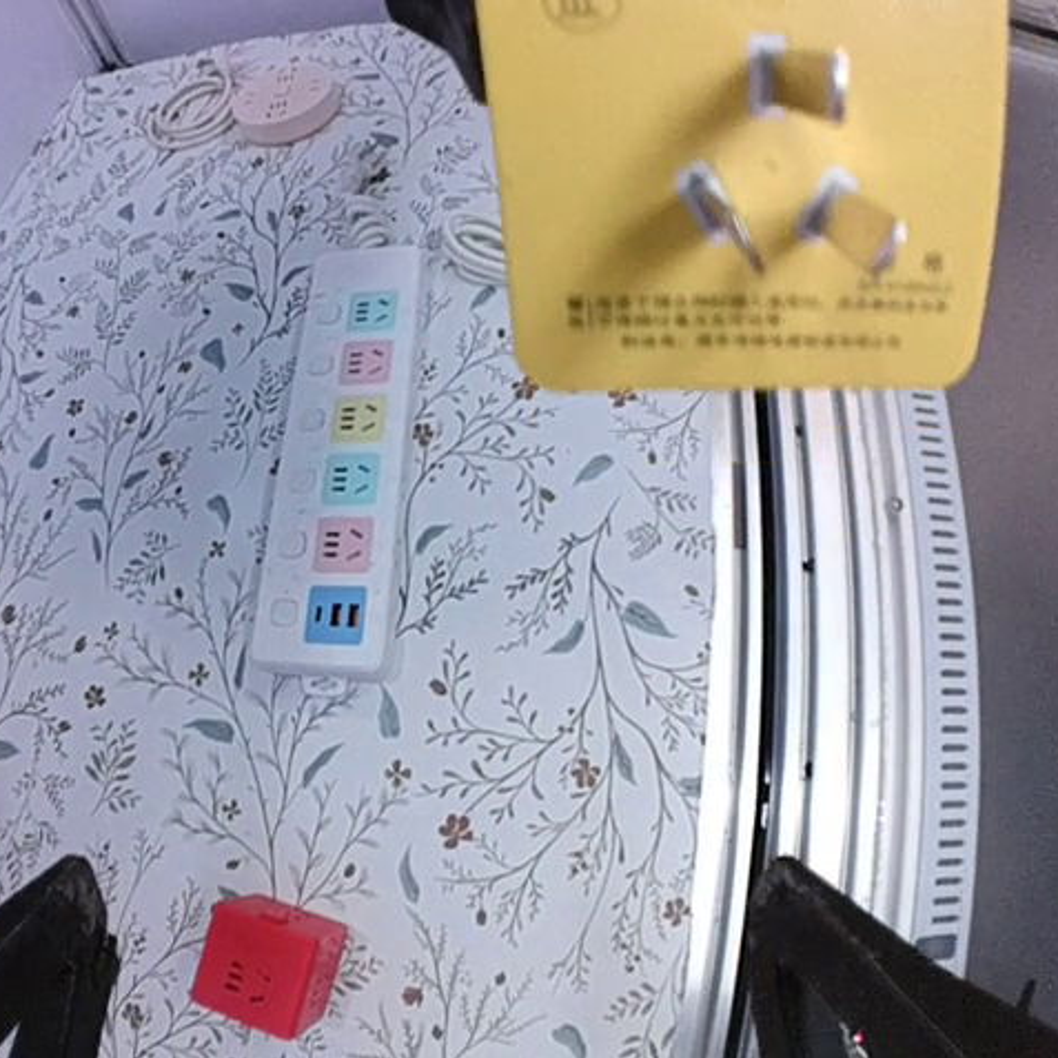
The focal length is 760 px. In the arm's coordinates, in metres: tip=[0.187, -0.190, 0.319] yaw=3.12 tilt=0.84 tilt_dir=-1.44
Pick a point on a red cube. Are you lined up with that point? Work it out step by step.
Red cube: at (269, 963)
Where the gripper would land if lowered straight down: (518, 844)
Offset right in the picture ≈ -0.120 m
Offset up in the picture ≈ -0.064 m
Picture right, in the arm's axes = (cos(yaw), sin(yaw)) = (cos(3.12), sin(3.12)) = (-1.000, 0.022)
Picture up, in the arm's axes = (-sin(yaw), cos(yaw)) = (-0.022, -1.000)
Move = offset right × picture right + offset up × picture up = -0.120 × (-1.000, 0.022) + (-0.064) × (-0.022, -1.000) = (0.121, 0.061) m
New position = tip + move = (0.187, -0.190) + (0.121, 0.061) = (0.308, -0.129) m
Distance to move = √(0.121² + 0.061²) = 0.136 m
Lined up (within 0.02 m)? 0.136 ≥ 0.02, so no
